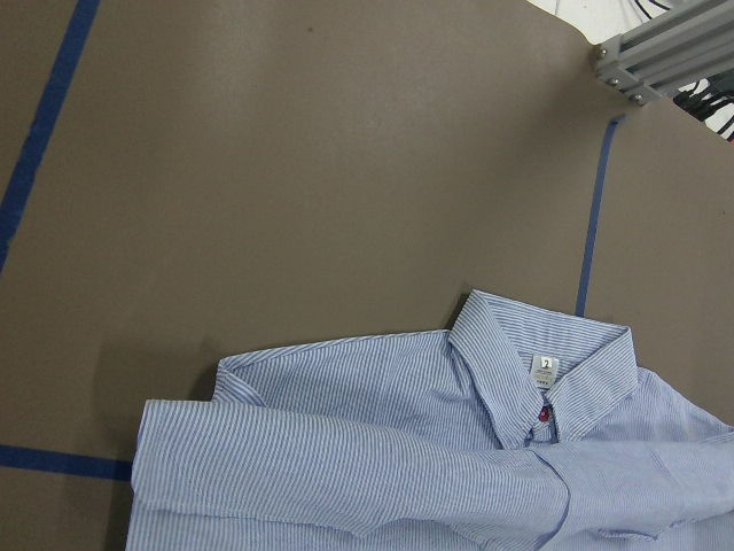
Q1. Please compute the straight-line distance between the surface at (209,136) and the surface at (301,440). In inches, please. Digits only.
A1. 7

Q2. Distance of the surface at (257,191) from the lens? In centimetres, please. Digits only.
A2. 32

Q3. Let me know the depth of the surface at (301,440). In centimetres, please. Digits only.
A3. 27

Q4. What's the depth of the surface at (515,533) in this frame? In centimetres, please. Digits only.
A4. 36

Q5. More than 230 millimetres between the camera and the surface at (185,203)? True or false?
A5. true

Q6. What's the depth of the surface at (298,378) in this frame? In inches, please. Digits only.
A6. 13

